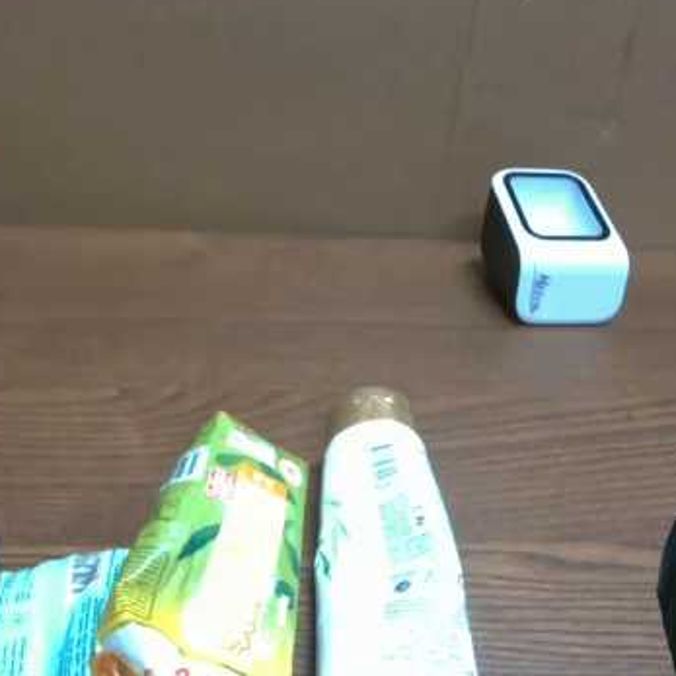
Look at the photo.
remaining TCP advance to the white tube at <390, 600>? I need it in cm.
~10 cm.
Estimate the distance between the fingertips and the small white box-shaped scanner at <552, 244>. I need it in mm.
~435 mm.
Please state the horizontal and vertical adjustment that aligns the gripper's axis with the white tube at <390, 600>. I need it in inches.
Right by 1 in / down by 5 in.
